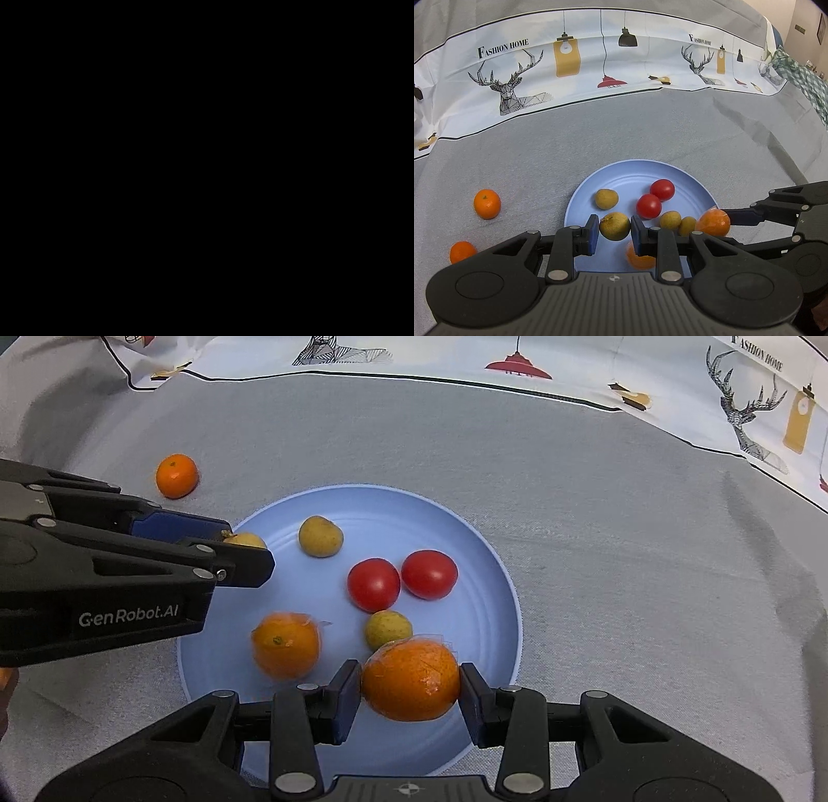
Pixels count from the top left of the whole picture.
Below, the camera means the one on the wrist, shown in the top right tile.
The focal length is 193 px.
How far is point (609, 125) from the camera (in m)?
0.352
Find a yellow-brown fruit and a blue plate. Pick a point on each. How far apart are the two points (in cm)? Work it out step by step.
Yellow-brown fruit: pixel (615, 225), depth ≈ 14.1 cm
Blue plate: pixel (673, 168), depth ≈ 27.3 cm
Offset in the image plane ≈ 9.6 cm
Depth offset = 27.3 - 14.1 = 13.2 cm
Total distance = √(offset in the image plane² + depth offset²) = √(9.6² + 13.2²) = 16.3 cm
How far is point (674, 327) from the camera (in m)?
0.037
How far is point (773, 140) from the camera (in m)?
0.375
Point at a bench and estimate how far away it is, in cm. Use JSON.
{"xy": [530, 160], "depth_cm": 28.3}
